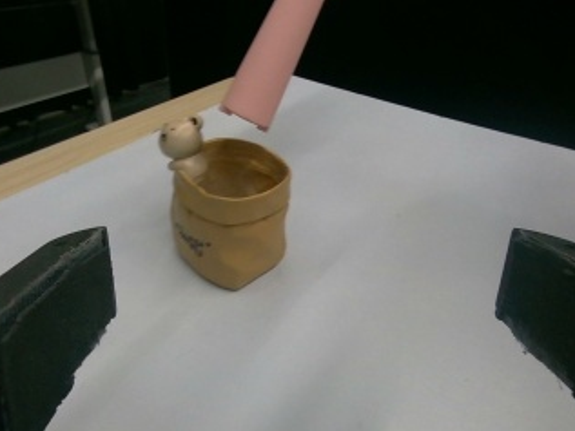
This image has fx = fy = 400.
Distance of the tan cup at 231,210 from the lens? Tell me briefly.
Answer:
Estimated at 8.9 inches.
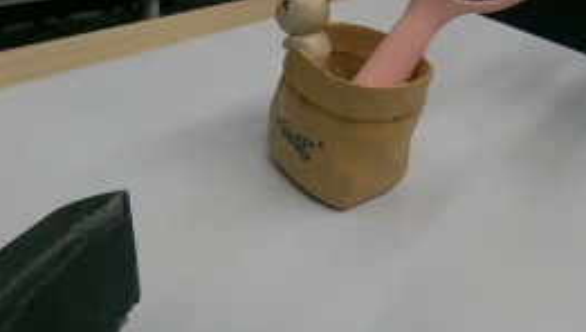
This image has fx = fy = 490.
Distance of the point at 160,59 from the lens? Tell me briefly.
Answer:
Estimated at 15.4 inches.
